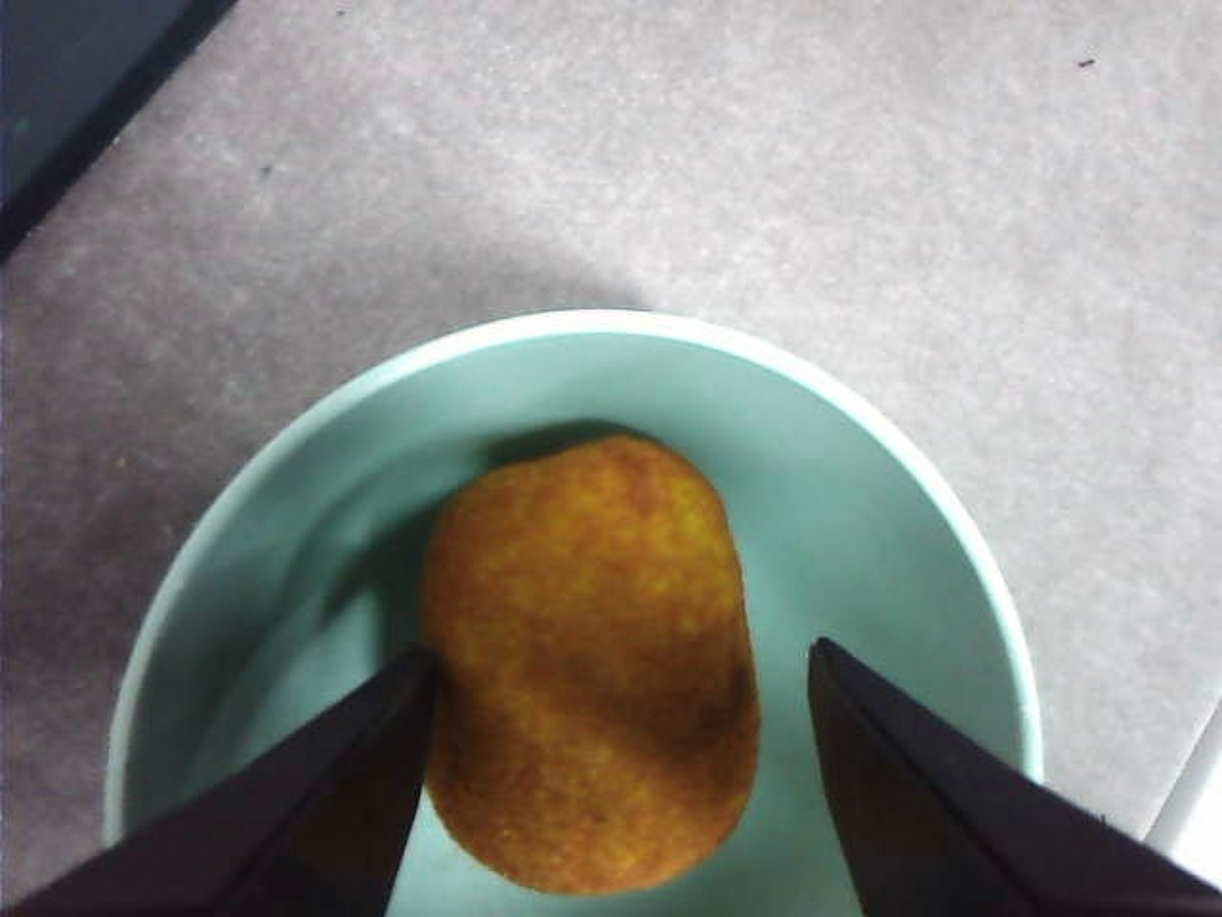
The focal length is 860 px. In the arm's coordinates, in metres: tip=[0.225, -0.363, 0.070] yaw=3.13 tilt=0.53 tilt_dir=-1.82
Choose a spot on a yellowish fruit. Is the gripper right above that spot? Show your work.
Yellowish fruit: pixel (587, 658)
Spot straight below the gripper: (632, 668)
Offset right in the picture ≈ -0.007 m
Offset up in the picture ≈ 0.001 m
Picture right, in the arm's axes = (cos(yaw), sin(yaw)) = (cos(3.13), sin(3.13)) = (-1.000, 0.012)
Picture up, in the arm's axes = (-sin(yaw), cos(yaw)) = (-0.012, -1.000)
Move = offset right × picture right + offset up × picture up = -0.007 × (-1.000, 0.012) + 0.001 × (-0.012, -1.000) = (0.007, -0.001) m
New position = tip + move = (0.225, -0.363) + (0.007, -0.001) = (0.232, -0.364) m
Length of the move = √(0.007² + (-0.001)²) = 0.007 m
Lined up (within 0.02 m)? 0.007 < 0.02, so yes
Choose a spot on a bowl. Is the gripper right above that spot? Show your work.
Bowl: pixel (915, 554)
Spot straight below the gripper: (632, 668)
Offset right in the picture ≈ 0.044 m
Offset up in the picture ≈ 0.016 m
Picture right, in the arm's axes = (cos(yaw), sin(yaw)) = (cos(3.13), sin(3.13)) = (-1.000, 0.012)
Picture up, in the arm's axes = (-sin(yaw), cos(yaw)) = (-0.012, -1.000)
Move = offset right × picture right + offset up × picture up = 0.044 × (-1.000, 0.012) + 0.016 × (-0.012, -1.000) = (-0.044, -0.015) m
New position = tip + move = (0.225, -0.363) + (-0.044, -0.015) = (0.181, -0.378) m
Length of the move = √((-0.044)² + (-0.015)²) = 0.046 m
Lined up (within 0.02 m)? 0.046 ≥ 0.02, so no
